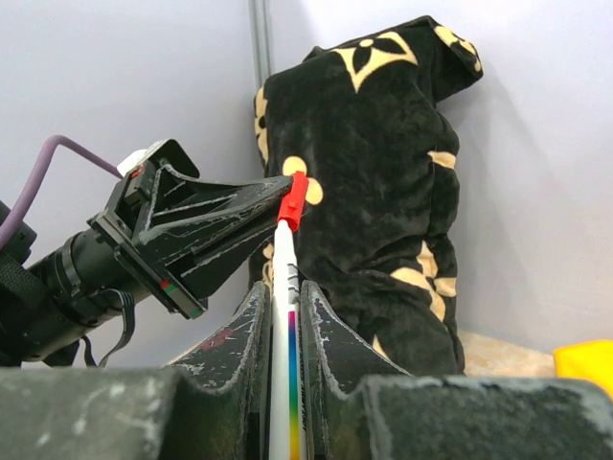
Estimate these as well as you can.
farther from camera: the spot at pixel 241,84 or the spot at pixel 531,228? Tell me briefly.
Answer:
the spot at pixel 241,84
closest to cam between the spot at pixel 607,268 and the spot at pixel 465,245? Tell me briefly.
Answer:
It looks like the spot at pixel 607,268 is nearer.
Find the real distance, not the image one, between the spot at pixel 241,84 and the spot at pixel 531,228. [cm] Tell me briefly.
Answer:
That's roughly 60.7 centimeters.
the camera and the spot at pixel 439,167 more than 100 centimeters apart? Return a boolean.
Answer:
false
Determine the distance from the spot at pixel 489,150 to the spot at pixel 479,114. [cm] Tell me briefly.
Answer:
About 6.4 centimeters, straight-line.
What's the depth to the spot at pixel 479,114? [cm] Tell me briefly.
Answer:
It's about 69.8 centimeters away.
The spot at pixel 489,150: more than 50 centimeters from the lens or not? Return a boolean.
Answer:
true
